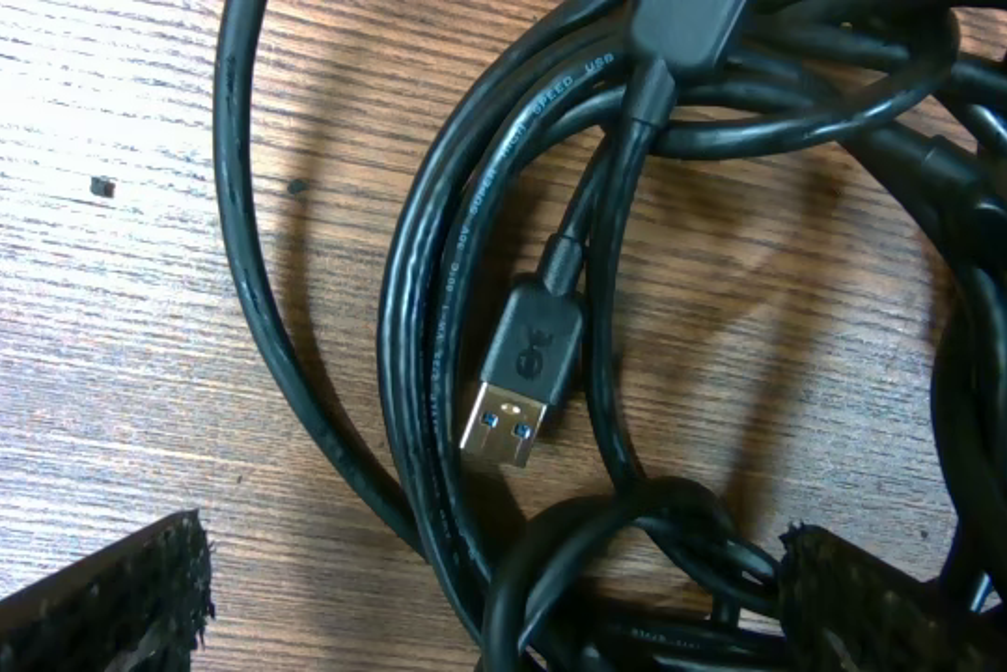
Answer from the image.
Question: What is the distance between the camera and the silver USB plug, in cm? Roughly is fine.
Answer: Roughly 10 centimetres

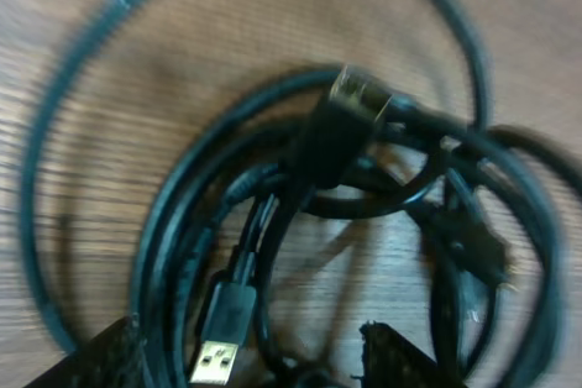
Question: What is the distance between the camera and the plug at [229, 314], in cm? Roughly is fine.
Answer: Roughly 12 centimetres

